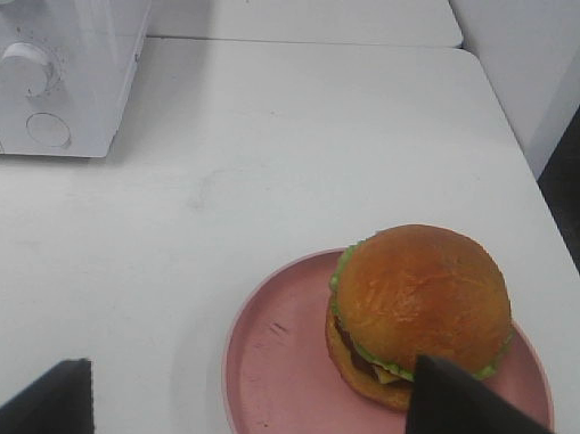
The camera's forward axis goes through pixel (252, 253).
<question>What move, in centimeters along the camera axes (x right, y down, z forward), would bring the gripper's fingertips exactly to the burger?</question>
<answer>9.2, 0.1, 18.9</answer>
